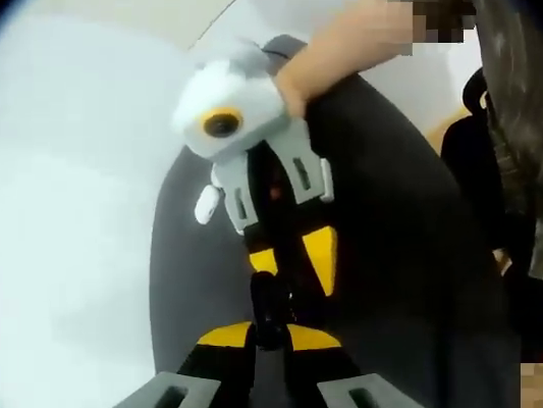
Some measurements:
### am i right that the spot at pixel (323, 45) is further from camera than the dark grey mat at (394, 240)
Yes.

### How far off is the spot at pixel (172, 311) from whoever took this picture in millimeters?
358

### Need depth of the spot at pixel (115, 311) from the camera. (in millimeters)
437

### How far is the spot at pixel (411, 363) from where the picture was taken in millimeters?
86

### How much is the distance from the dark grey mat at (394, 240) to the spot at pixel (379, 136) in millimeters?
88

